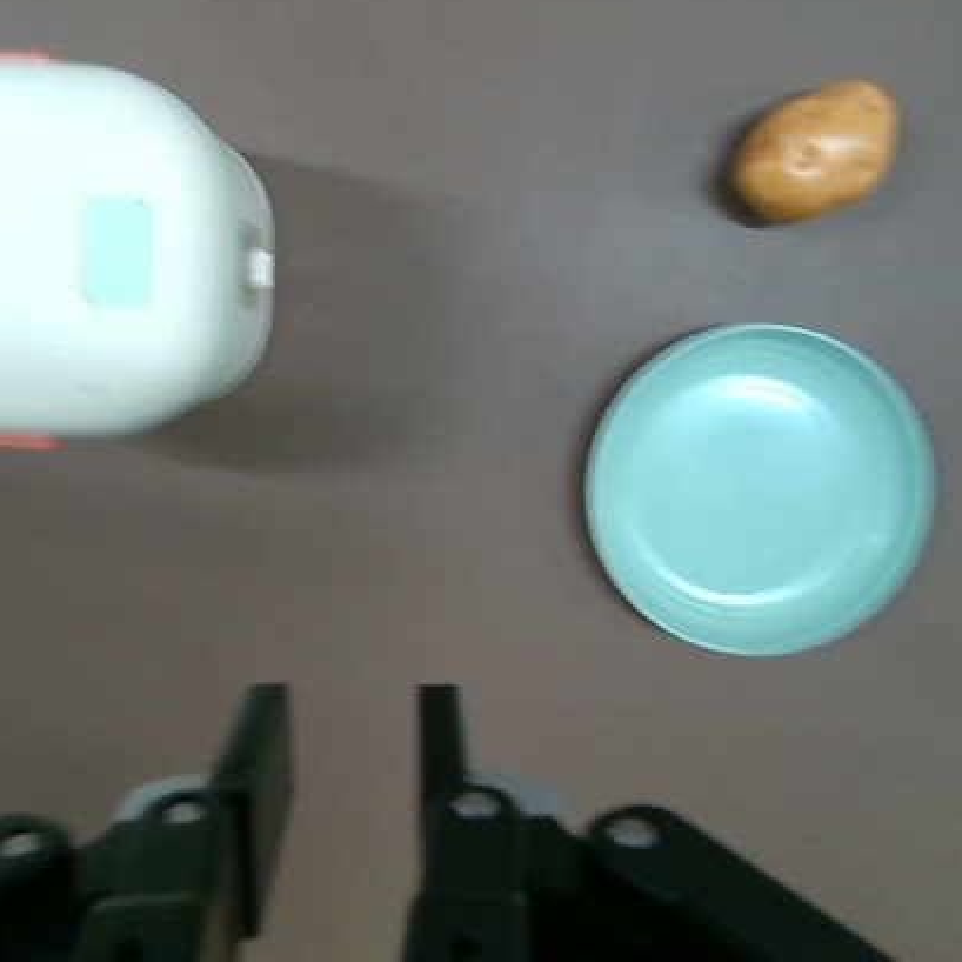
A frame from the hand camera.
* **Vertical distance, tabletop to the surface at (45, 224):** 183 mm
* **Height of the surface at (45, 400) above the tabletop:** 173 mm
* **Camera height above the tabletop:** 557 mm
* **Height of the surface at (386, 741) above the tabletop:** 0 mm
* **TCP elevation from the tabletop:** 407 mm
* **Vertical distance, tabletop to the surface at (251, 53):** 0 mm
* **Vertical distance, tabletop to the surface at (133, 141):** 180 mm
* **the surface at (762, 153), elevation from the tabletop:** 41 mm
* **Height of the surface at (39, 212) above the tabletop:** 183 mm
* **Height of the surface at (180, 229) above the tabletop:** 177 mm
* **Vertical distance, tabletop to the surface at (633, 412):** 17 mm
